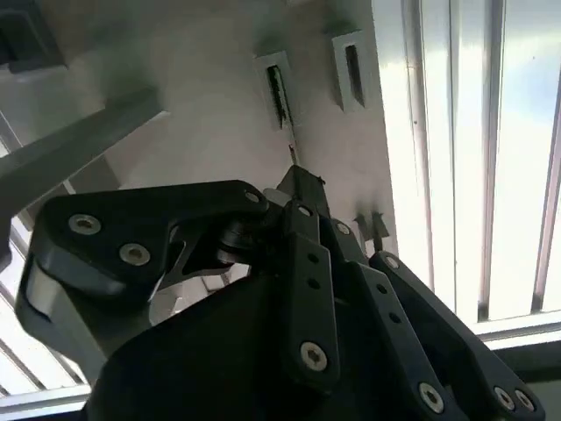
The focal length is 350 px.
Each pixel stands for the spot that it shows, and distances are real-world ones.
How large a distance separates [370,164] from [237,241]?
0.391 ft

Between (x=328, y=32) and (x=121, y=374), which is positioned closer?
(x=121, y=374)

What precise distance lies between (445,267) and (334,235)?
0.165 metres

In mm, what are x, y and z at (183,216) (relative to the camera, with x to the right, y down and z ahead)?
(-26, 2, 93)

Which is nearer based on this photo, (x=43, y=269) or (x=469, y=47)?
(x=43, y=269)

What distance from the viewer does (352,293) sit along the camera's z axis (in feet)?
0.320

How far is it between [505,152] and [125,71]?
220 mm

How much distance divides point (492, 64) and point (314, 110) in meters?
0.097

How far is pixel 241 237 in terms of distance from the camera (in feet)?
0.371

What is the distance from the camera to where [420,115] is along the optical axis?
0.642ft

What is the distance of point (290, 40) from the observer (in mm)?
172

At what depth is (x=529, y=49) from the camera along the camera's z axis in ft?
0.583

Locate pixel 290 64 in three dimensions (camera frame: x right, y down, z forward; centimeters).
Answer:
(0.6, -7.3, 17.8)

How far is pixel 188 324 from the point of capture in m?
0.069

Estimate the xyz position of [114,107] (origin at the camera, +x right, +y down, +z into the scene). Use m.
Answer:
(-0.085, -0.052, 0.178)

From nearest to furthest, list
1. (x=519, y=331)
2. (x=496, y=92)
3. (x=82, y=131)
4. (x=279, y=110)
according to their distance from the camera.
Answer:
(x=82, y=131) → (x=279, y=110) → (x=496, y=92) → (x=519, y=331)

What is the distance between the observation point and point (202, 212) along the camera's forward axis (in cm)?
9.9

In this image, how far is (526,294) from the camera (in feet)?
0.855

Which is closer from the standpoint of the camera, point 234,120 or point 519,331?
point 234,120

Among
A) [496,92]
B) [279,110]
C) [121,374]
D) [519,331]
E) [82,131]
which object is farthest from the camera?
[519,331]

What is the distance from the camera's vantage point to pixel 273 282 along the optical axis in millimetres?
89

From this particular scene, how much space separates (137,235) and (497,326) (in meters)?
0.299

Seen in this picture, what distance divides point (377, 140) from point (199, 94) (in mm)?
102
